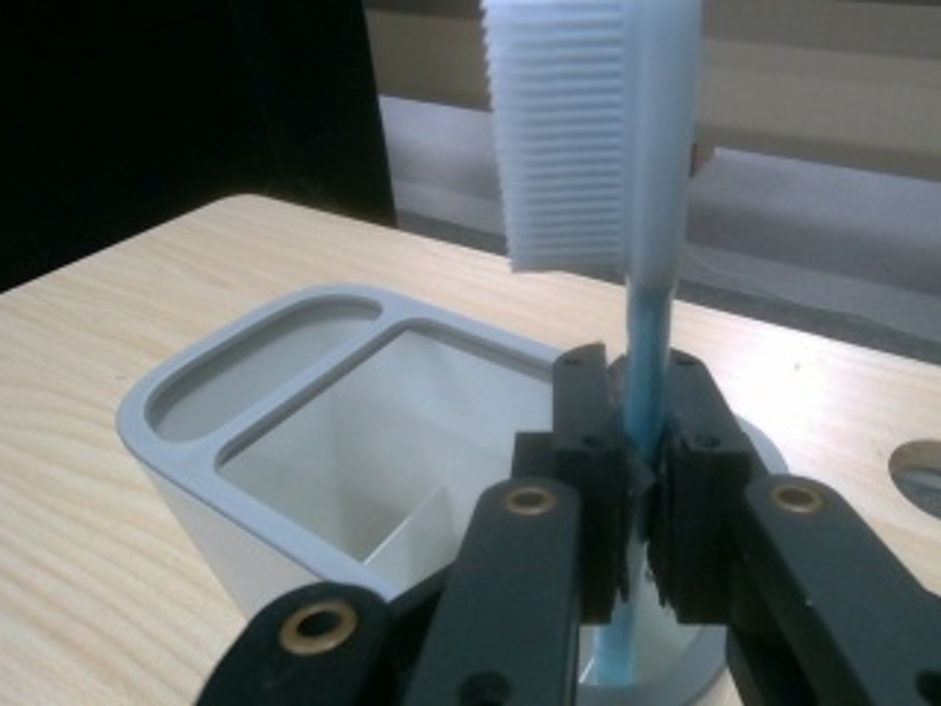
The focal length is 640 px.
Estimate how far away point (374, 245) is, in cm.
45.5
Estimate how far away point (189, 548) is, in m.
0.25
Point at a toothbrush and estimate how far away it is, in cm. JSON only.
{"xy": [592, 60], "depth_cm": 6.8}
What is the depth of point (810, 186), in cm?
201.7
